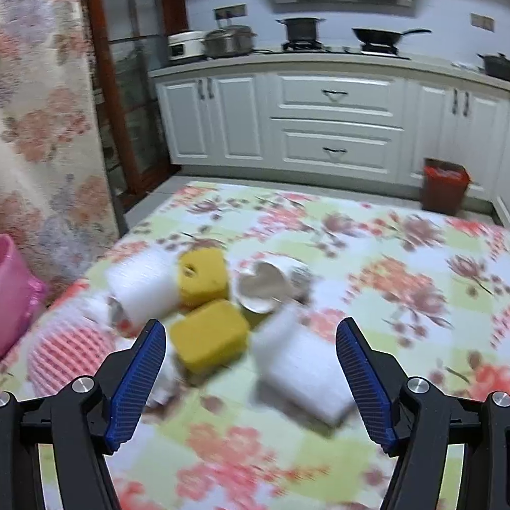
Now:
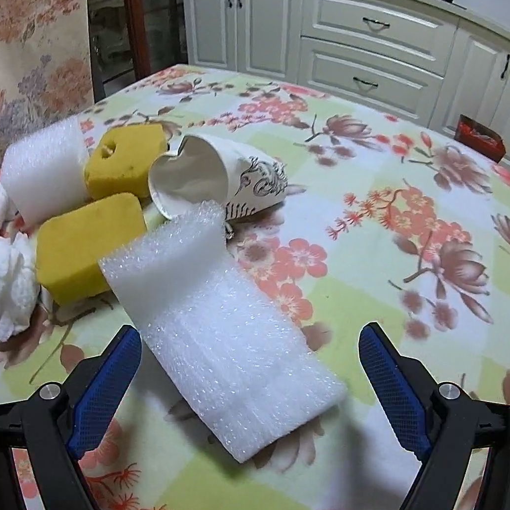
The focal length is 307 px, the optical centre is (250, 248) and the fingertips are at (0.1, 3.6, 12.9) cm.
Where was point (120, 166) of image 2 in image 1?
[206, 281]
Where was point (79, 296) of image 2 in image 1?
[211, 366]
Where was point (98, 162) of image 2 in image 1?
[187, 280]
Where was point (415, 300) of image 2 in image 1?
[400, 326]
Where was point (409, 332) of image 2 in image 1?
[400, 344]
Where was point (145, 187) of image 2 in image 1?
[226, 293]
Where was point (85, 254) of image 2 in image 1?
[211, 340]
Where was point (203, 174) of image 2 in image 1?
[270, 282]
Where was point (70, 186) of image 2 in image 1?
[167, 297]
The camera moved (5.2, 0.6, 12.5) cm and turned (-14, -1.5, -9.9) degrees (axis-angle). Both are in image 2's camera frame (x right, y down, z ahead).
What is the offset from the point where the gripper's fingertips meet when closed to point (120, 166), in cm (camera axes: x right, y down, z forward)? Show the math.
In image 1: (206, 281)
Lens distortion: too large to triangulate
Depth by eye ~ 18.9 cm
Right of the camera ~ -8.9 cm
Down from the camera ~ -5.6 cm
Offset = (right, down, depth) - fingertips = (-8.9, -5.6, 18.9) - (0.1, 3.6, 12.9) = (-9.0, -9.2, 6.0) cm
Between the fingers? no
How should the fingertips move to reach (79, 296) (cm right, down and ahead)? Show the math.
In image 1: (211, 366)
Lens distortion: too large to triangulate
Depth by eye ~ 14.3 cm
Right of the camera ~ -9.1 cm
Down from the camera ~ 2.5 cm
Offset = (right, down, depth) - fingertips = (-9.1, 2.5, 14.3) - (0.1, 3.6, 12.9) = (-9.2, -1.1, 1.4) cm
Between the fingers? no
